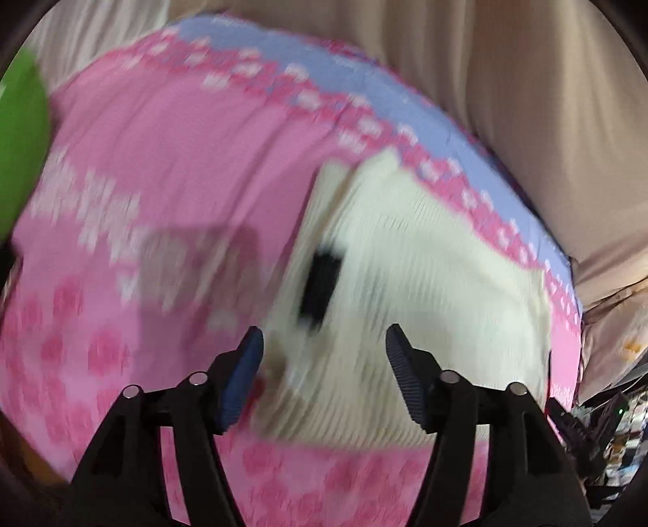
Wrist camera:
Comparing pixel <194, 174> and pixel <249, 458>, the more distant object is pixel <194, 174>.
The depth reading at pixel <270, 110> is 244 mm.
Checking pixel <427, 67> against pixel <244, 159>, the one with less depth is pixel <244, 159>.
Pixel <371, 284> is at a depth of 215 mm.
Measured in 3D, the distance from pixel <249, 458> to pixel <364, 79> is 552 mm.
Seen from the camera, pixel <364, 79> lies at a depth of 365 mm.
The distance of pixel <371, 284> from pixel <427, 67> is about 531 mm.
